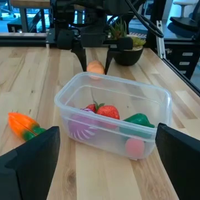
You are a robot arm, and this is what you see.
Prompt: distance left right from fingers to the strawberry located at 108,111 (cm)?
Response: right: 2.2

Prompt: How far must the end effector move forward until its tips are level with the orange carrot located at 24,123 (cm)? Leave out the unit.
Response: 17.5

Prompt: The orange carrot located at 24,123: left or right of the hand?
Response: left

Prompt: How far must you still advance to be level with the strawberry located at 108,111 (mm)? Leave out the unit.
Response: 203

